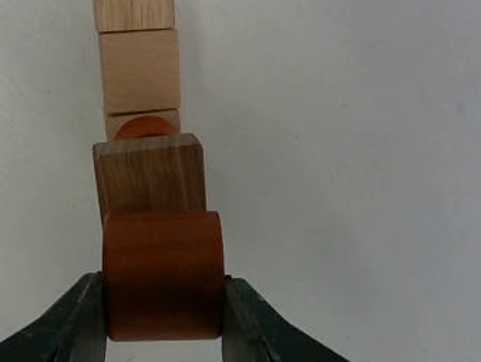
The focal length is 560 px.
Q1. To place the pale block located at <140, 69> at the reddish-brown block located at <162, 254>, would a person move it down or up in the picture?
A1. Down.

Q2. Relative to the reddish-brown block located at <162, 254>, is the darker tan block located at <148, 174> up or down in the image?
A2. Up.

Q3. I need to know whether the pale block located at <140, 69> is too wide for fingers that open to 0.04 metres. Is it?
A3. No.

